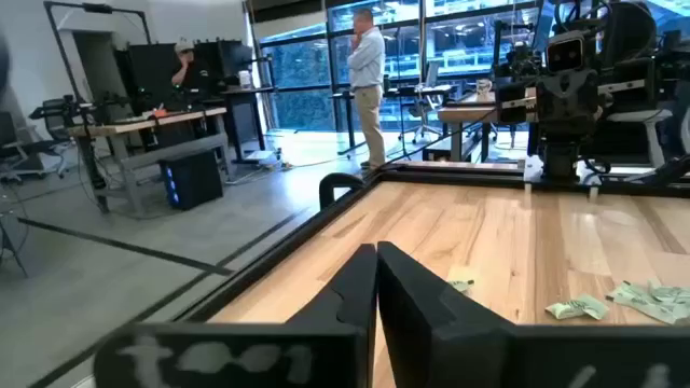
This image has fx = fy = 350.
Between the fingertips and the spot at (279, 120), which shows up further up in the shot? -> The spot at (279, 120)
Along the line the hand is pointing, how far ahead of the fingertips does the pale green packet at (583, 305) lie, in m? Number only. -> 0.201
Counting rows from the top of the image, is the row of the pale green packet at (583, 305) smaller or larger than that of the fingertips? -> Larger
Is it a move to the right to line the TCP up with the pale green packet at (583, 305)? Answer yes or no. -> Yes
